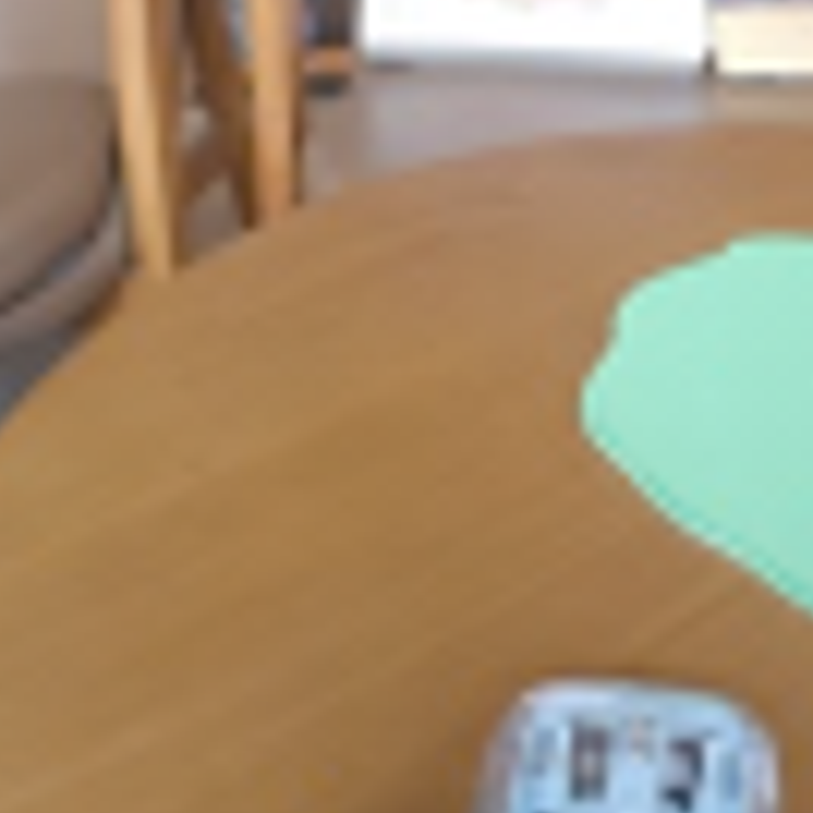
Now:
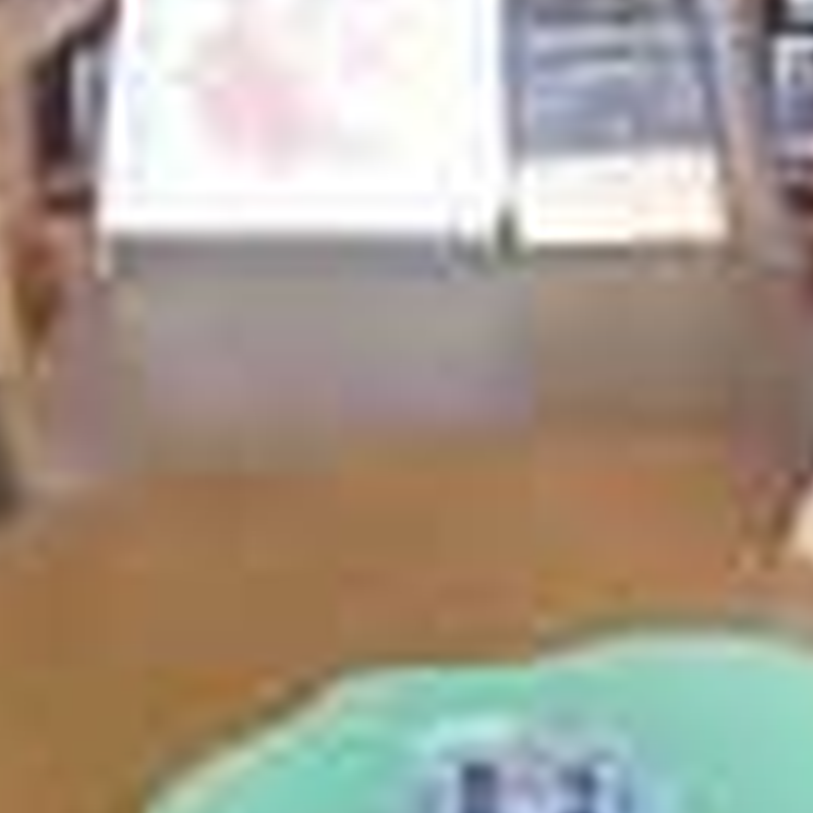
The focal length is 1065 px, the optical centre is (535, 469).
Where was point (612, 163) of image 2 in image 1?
[797, 13]
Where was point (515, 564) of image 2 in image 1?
out of view
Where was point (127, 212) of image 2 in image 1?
[383, 30]
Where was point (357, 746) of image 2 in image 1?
[754, 275]
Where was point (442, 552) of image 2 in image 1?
[775, 187]
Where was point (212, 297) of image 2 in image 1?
[468, 97]
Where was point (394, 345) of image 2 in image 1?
[639, 131]
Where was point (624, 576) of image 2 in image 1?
out of view
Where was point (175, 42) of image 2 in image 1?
out of view
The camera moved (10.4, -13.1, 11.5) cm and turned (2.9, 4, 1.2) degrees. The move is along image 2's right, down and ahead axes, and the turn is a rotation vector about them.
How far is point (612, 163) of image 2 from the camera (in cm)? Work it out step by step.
In image 1: (797, 13)
Lens distortion: too large to triangulate
Depth ≈ 75.9 cm
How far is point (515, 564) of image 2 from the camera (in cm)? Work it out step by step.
In image 1: out of view, so can't triangulate
Depth ≈ 34.8 cm
